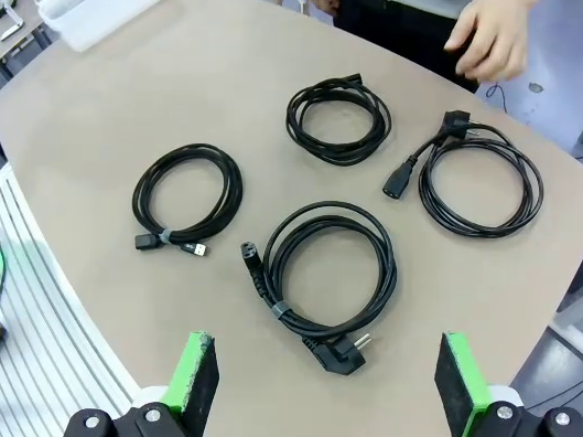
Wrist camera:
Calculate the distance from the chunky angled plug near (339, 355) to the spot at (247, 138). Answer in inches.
12.9 inches.
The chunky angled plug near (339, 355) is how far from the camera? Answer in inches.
14.4 inches.
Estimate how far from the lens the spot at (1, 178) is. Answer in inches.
33.8 inches.
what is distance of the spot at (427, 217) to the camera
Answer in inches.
17.8 inches.
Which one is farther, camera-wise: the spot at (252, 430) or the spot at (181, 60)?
The spot at (181, 60).
